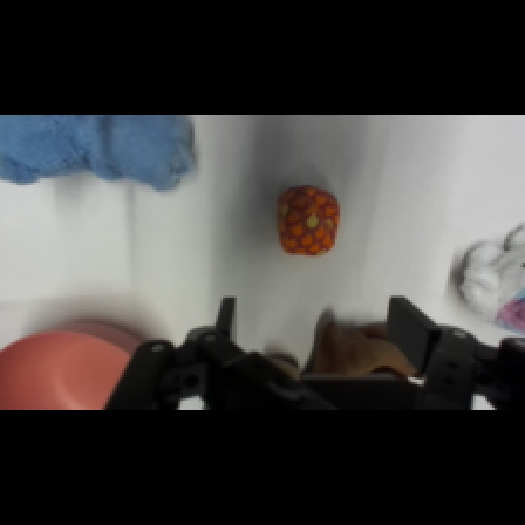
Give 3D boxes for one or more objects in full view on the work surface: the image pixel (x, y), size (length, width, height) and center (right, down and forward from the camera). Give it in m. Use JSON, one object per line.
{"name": "orange patterned ball", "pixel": [308, 216], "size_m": [0.062, 0.058, 0.058], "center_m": [0.044, -0.040, 0.274]}

